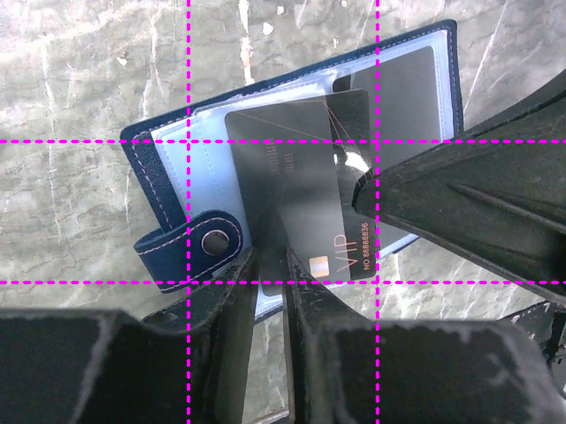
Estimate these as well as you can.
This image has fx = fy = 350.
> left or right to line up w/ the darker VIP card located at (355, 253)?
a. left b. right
b
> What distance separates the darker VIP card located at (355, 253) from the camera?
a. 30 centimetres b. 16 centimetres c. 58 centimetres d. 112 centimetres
b
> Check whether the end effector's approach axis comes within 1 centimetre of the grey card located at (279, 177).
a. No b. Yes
a
